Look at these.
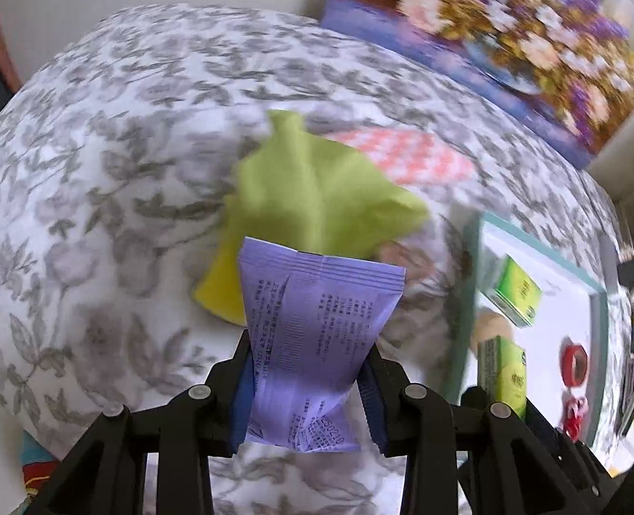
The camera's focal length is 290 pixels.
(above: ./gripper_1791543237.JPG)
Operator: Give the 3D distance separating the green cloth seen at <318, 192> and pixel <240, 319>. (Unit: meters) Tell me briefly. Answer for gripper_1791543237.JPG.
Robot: I'd say 0.09 metres.
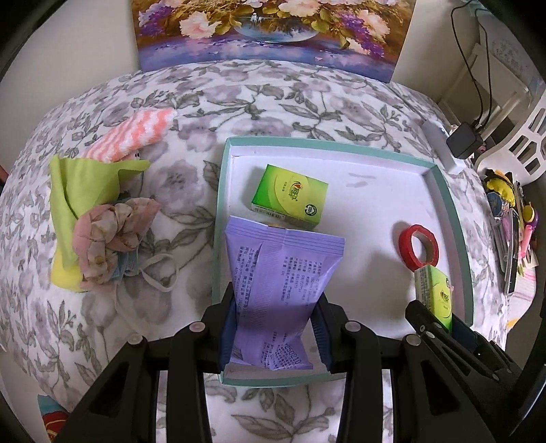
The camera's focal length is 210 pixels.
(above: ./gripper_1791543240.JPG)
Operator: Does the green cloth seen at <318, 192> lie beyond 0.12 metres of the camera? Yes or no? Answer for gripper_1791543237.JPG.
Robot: Yes.
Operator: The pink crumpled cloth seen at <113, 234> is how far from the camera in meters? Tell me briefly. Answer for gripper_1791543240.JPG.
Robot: Close to 0.13 metres.
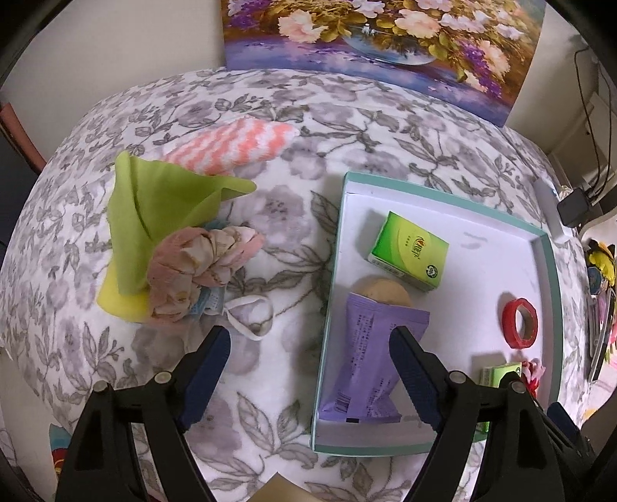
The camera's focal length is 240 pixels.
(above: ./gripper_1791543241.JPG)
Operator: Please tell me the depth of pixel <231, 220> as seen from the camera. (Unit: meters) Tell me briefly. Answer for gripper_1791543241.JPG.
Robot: Somewhere near 0.22 metres.
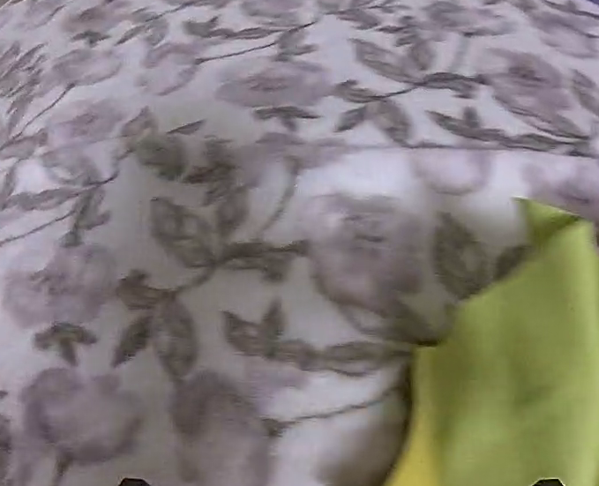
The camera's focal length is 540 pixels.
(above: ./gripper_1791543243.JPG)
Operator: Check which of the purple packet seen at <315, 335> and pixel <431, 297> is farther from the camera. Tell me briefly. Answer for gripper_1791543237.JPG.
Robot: Probably pixel <431, 297>.
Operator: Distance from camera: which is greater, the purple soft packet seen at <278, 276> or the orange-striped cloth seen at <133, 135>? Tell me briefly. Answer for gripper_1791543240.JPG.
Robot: My answer is the orange-striped cloth.
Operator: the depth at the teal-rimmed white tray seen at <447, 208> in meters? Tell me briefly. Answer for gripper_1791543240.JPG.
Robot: About 0.21 metres from the camera.
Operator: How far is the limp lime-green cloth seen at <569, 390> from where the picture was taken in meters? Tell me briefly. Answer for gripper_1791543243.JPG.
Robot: Depth: 0.15 metres.
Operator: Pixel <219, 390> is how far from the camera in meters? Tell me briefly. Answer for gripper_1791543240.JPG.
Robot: I'd say 0.14 metres.
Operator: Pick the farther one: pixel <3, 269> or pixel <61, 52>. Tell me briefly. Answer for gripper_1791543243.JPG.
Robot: Pixel <61, 52> is further.
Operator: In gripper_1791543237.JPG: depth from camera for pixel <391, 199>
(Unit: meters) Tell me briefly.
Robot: Maybe 0.20 metres.
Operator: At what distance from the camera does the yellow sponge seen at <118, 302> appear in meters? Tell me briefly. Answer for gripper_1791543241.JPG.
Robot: About 0.15 metres.
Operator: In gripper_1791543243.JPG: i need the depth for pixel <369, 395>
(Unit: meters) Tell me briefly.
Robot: Estimated at 0.23 metres.
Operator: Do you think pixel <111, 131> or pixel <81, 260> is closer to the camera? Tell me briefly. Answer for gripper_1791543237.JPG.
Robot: Pretty sure it's pixel <81, 260>.
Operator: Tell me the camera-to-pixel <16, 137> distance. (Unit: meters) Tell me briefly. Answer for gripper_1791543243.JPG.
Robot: Somewhere near 0.35 metres.
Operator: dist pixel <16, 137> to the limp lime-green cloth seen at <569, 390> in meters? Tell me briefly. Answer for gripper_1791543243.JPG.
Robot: roughly 0.37 metres
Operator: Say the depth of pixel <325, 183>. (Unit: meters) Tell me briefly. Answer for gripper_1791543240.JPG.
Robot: Its depth is about 0.19 metres.
